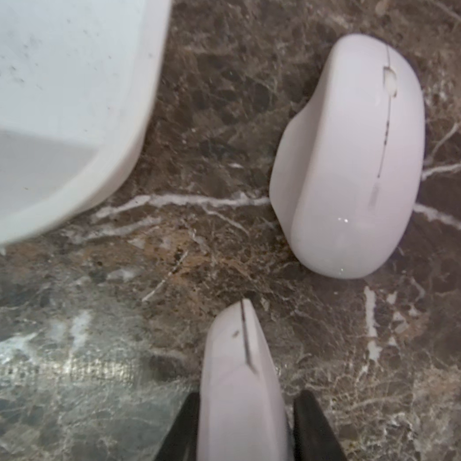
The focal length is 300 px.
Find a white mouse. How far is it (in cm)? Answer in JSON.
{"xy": [346, 174], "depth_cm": 12.7}
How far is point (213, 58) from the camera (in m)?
0.144
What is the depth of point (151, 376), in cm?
14.4
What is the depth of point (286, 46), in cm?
15.1
